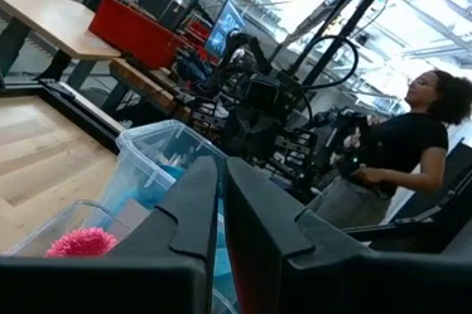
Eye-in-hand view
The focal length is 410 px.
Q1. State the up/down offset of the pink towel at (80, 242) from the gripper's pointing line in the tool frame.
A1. Shift 9.6 cm down to line up.

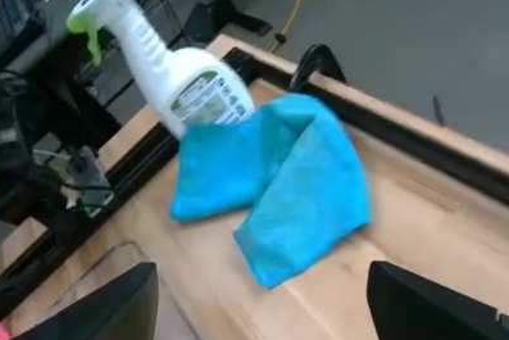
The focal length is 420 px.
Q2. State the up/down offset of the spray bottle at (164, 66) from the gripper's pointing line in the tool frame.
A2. Shift 4.2 cm up to line up.

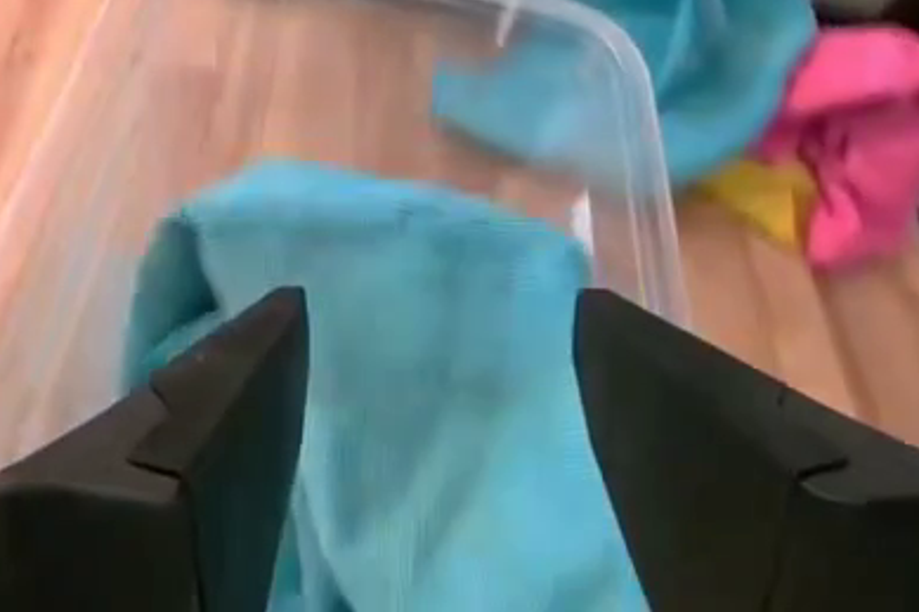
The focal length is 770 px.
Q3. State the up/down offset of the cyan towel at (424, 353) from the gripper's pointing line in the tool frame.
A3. Shift 6.7 cm down to line up.

